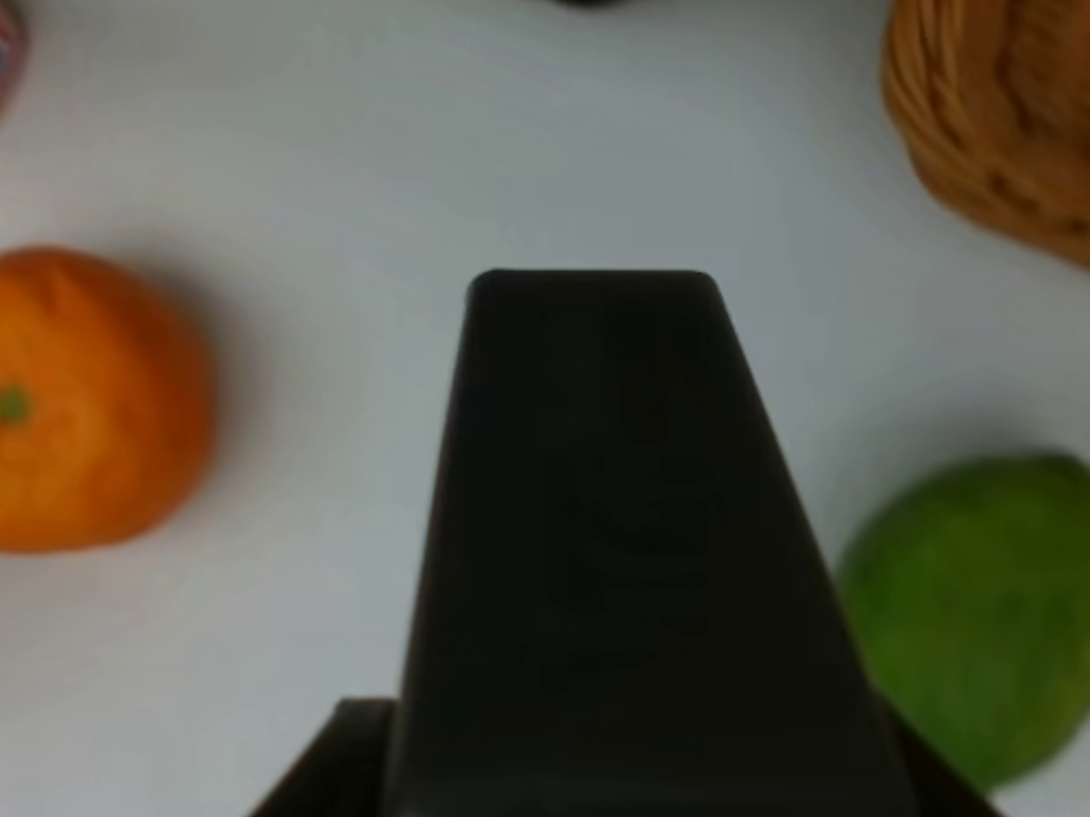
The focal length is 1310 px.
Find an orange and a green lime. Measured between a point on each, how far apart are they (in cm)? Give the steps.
Orange: pixel (49, 399), depth ≈ 29.9 cm
Green lime: pixel (990, 608), depth ≈ 29.0 cm
Gap across the image ≈ 21.5 cm
Depth gap = 29.9 − 29.0 = 0.9 cm
Distance = √(gap across the image² + depth gap²) = √(21.5² + 0.9²) = 21.5 cm
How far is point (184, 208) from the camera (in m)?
0.353
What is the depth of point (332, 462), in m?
0.351
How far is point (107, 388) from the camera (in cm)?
30.2
